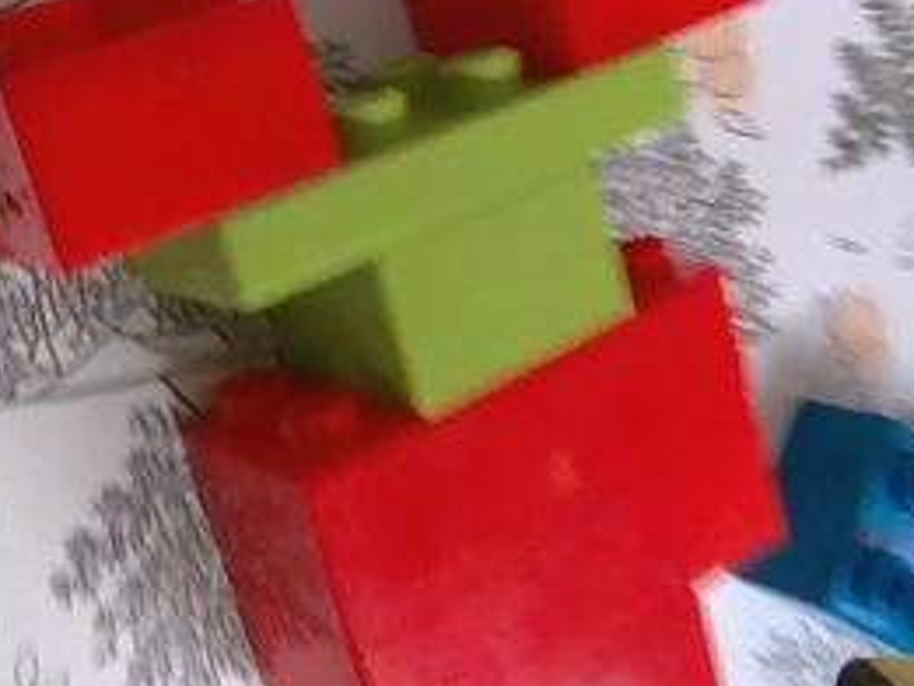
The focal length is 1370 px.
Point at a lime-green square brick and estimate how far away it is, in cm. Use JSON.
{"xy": [425, 274], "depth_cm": 14.7}
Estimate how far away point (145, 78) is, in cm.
13.0
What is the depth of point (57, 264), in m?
0.128
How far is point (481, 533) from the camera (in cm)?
15.3
